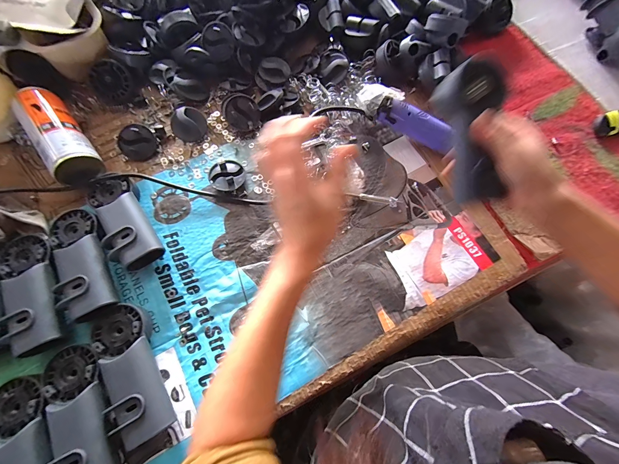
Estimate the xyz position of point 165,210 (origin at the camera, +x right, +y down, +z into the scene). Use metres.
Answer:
(-0.222, -0.033, 0.426)

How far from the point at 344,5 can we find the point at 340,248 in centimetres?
47.3

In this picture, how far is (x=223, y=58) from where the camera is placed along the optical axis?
486 mm

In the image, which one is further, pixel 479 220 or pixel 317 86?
pixel 317 86

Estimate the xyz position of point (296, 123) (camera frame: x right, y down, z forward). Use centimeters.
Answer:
(-1.2, -10.4, 26.3)

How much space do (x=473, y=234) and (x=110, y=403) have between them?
53.2 cm

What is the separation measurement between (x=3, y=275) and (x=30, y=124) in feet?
0.719

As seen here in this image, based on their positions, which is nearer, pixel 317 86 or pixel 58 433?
pixel 58 433

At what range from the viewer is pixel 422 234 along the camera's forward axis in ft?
1.408

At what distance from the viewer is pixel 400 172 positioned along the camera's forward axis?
0.462 meters

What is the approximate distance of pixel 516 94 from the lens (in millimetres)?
528

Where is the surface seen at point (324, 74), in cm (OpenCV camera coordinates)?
(2.7, -28.9, 50.6)

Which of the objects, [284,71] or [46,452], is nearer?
[46,452]

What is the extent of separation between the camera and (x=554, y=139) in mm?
498

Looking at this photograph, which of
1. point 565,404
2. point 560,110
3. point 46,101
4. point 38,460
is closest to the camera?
point 565,404

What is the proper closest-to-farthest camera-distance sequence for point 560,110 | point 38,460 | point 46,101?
point 38,460 → point 46,101 → point 560,110

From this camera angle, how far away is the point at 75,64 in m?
0.471

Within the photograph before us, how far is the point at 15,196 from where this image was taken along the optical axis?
0.424 meters

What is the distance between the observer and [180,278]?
15.51 inches

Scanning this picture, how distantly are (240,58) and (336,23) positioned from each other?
0.196m

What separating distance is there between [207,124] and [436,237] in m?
0.427

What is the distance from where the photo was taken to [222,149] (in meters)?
0.468

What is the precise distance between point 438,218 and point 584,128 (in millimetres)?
350
